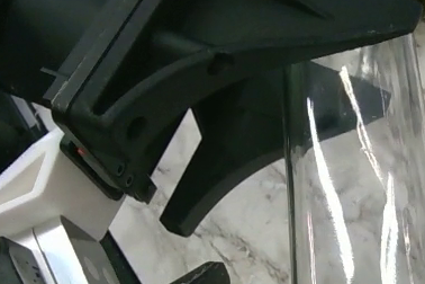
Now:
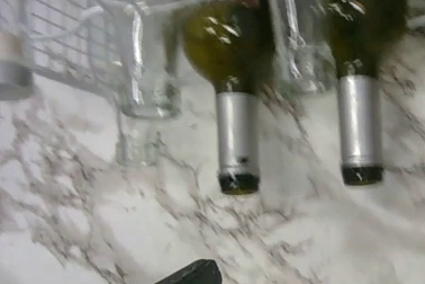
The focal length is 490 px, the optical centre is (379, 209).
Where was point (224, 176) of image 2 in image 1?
hidden
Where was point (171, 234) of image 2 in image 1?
hidden
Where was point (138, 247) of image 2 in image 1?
hidden
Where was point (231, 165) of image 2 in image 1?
hidden
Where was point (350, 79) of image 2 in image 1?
hidden
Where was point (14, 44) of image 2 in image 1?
out of view
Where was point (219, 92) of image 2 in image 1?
out of view
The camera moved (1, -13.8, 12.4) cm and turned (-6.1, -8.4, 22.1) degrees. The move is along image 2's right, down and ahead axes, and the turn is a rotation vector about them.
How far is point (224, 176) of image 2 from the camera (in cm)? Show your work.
Match in image 1: hidden, so can't triangulate
Depth by eye ≈ 33.3 cm
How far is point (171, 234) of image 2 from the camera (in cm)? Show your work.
Match in image 1: hidden, so can't triangulate
Depth by eye ≈ 40.7 cm
